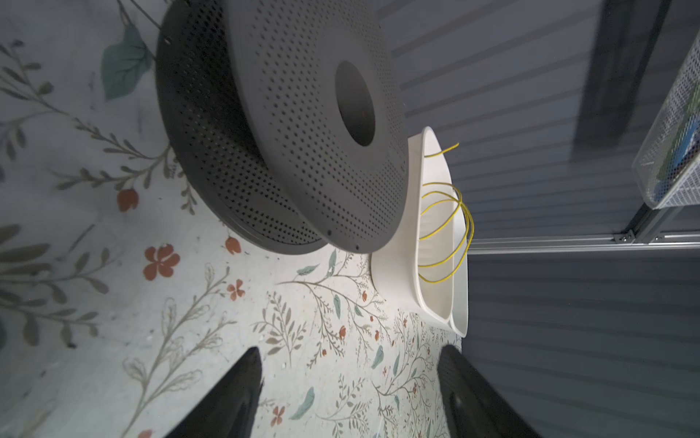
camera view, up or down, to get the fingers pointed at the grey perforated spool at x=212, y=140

up

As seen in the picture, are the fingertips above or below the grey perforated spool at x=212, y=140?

below

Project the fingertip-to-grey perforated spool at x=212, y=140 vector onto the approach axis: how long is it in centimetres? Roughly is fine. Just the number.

9

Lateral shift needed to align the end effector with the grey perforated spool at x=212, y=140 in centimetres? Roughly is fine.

left 8

